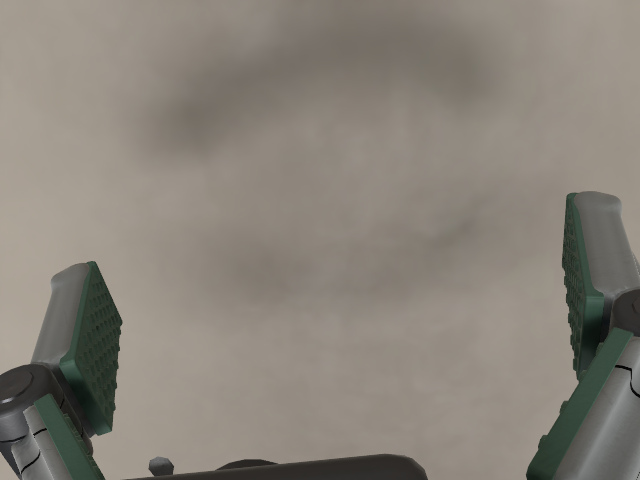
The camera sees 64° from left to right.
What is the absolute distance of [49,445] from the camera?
0.095 meters

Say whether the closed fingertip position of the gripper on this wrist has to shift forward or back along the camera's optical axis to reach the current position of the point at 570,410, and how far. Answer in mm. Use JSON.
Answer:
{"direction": "back", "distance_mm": 75}

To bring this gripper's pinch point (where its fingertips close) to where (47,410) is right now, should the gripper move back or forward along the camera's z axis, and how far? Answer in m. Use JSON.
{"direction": "back", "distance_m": 0.055}

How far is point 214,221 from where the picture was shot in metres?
0.245

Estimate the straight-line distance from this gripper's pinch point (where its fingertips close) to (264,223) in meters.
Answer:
0.093

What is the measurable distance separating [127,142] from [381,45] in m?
0.116

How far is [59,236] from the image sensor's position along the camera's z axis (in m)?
0.250

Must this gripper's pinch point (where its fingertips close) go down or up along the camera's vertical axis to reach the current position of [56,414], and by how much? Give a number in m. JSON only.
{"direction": "down", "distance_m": 0.028}

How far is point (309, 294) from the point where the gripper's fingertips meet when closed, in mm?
110

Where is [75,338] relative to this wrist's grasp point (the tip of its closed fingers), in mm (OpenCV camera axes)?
(-61, 17, -34)

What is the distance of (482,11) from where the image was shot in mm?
199

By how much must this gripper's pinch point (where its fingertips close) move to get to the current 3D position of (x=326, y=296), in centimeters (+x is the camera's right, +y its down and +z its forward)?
(0.1, 2.3, 10.8)

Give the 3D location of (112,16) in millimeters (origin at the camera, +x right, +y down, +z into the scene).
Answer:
(-81, -87, 201)

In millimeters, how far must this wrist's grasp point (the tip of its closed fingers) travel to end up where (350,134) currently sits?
85

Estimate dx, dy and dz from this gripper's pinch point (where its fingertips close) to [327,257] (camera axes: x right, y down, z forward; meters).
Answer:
(0.001, 0.002, 0.096)

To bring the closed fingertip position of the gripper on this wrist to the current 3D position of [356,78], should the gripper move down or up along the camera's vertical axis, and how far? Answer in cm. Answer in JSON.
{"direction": "up", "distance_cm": 7.3}

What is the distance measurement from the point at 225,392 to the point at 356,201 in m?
0.142

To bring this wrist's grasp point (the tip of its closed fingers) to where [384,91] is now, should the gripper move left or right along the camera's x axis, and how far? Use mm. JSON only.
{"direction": "right", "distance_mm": 25}

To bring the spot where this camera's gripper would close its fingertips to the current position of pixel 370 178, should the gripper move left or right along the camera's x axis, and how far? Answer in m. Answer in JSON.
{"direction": "right", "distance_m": 0.021}

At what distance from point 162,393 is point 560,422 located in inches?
10.35
